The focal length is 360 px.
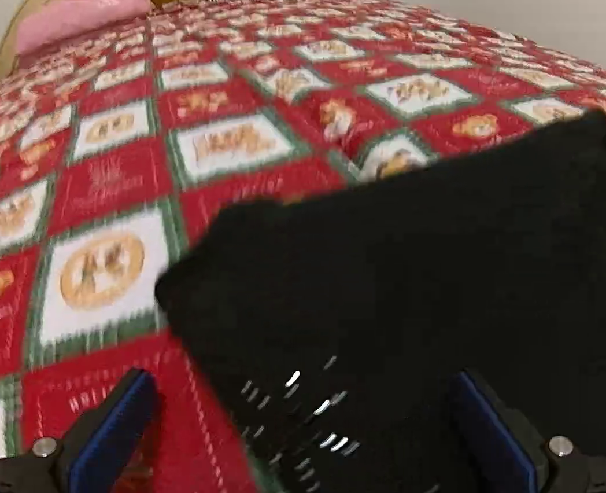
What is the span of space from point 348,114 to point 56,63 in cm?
94.0

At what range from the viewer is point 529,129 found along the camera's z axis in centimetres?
20.7

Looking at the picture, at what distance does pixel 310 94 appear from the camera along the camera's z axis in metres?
0.303

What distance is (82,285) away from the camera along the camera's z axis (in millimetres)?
156

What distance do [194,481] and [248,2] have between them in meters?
1.277

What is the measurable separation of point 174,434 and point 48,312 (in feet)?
0.321

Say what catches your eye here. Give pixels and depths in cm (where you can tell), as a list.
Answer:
- red patchwork bedspread [108, 198]: 21.0 cm
- black pants [455, 290]

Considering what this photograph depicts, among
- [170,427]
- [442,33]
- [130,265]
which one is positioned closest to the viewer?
[170,427]

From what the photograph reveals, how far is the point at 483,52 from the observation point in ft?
1.554

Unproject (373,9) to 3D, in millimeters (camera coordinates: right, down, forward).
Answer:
(187, -638, 784)

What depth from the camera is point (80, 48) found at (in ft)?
2.640

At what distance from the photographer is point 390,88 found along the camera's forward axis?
28.8 centimetres

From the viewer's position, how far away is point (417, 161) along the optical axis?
0.205 metres

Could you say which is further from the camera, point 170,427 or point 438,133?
point 438,133

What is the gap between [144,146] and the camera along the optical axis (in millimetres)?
258

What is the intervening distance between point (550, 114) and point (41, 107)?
61.3 cm

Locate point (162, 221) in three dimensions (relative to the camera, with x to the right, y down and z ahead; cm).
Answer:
(-7.9, -1.5, 18.8)
